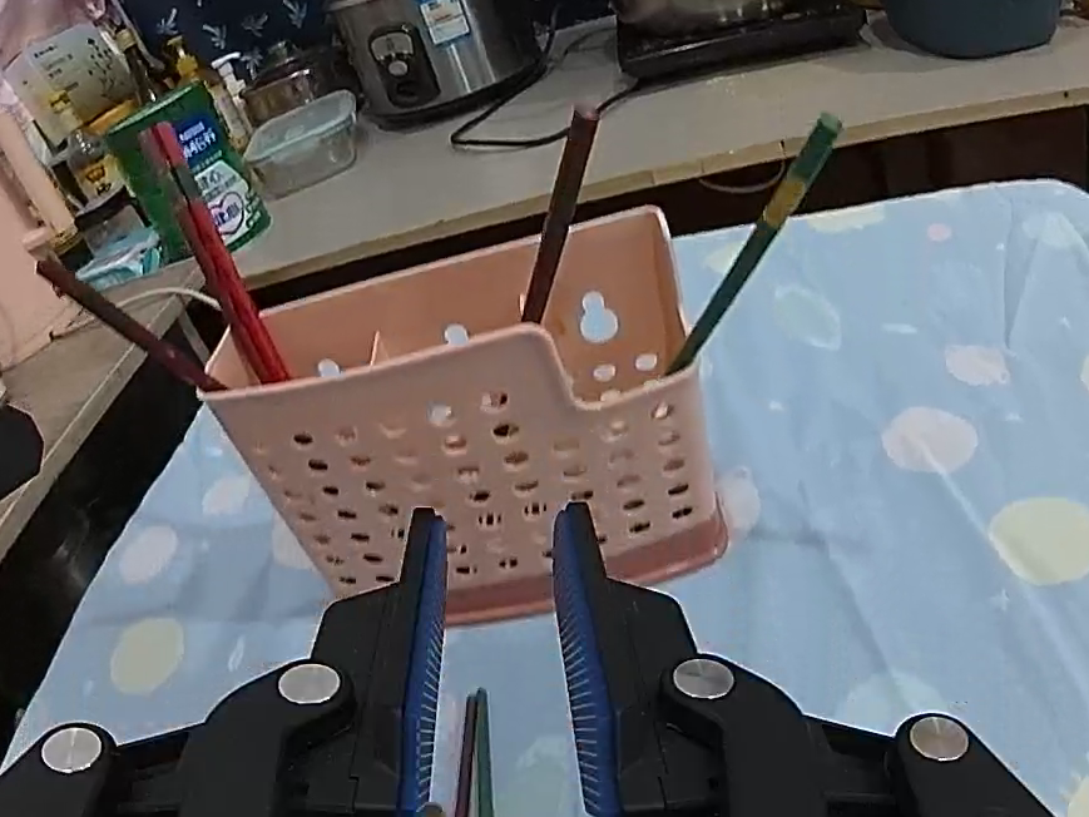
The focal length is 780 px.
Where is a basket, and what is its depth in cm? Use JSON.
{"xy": [426, 395], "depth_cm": 26.9}
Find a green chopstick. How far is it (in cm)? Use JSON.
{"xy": [823, 134], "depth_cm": 19.7}
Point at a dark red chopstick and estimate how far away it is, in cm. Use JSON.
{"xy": [565, 208], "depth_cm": 22.7}
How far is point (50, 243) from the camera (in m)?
0.750
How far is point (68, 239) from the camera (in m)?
0.939
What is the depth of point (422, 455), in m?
0.285
